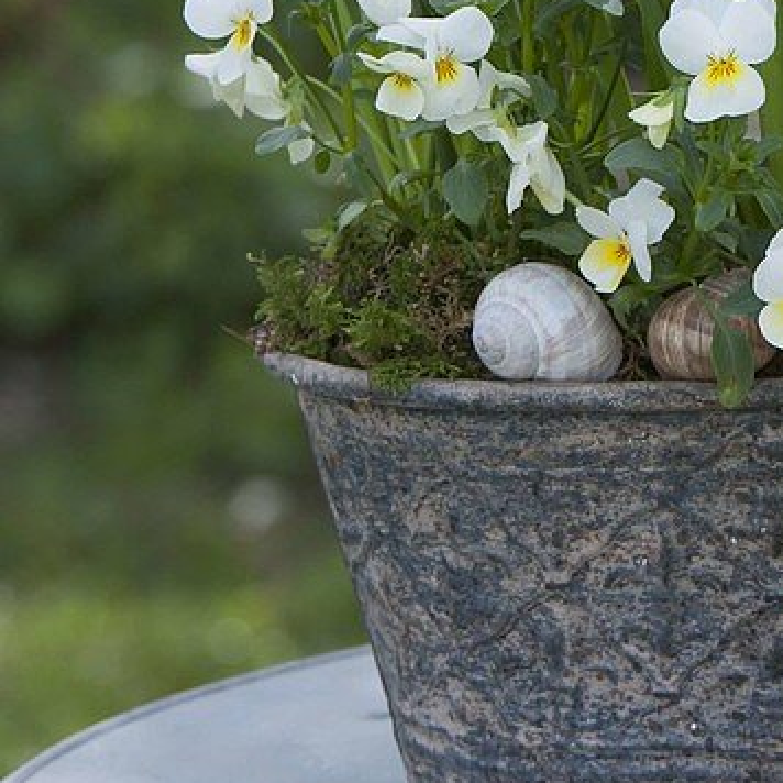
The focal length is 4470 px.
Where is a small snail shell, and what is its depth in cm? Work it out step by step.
Position in the image: (544, 326)
Opposite edges: (476, 306), (621, 348)
Apparent span = √((621 - 476)² + (348 - 306)²) = 151 px
Actual span ≈ 4.3 cm
Depth = focal length × actual span / apparent span = 4470 × 4.3 / 151 = 127.3 cm
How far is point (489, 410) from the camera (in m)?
1.28
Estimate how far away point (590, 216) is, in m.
1.28
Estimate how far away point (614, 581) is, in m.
1.30
